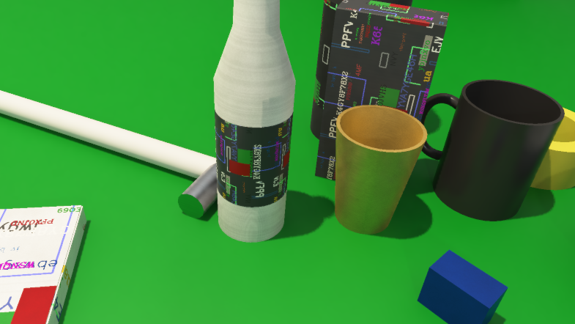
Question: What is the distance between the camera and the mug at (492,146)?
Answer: 395 millimetres.

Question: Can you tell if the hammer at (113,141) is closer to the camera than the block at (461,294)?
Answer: No.

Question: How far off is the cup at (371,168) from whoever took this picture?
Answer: 359 millimetres.

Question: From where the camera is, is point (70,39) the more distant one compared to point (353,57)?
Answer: Yes.

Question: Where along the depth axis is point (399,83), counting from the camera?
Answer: 394 millimetres.

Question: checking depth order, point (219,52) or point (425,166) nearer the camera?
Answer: Point (425,166).

